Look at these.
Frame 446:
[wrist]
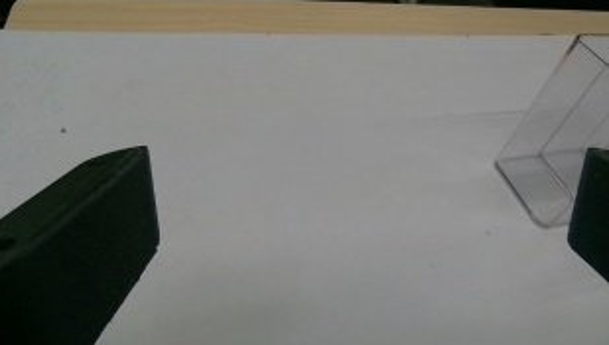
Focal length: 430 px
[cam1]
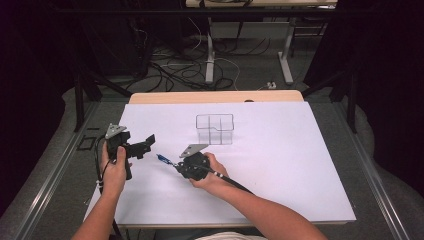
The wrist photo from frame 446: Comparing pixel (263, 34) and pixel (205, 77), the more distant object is pixel (263, 34).
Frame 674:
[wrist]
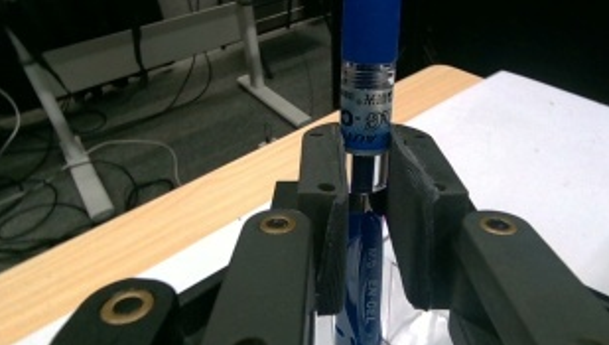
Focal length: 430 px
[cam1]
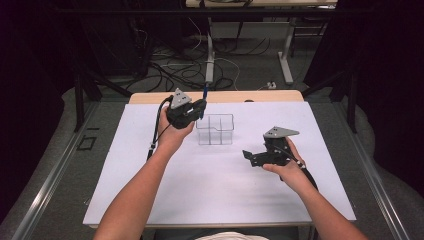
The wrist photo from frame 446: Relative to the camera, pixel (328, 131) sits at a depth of 293 millimeters.
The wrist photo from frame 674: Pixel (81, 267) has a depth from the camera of 367 millimeters.
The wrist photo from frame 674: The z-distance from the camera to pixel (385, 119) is 103 millimeters.
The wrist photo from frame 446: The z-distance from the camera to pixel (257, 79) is 320 millimeters.
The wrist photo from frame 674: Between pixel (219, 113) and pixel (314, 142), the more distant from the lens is pixel (219, 113).
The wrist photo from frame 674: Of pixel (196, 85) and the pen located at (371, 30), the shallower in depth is the pen located at (371, 30).
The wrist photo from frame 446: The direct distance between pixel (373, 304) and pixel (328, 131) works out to 125 millimeters.
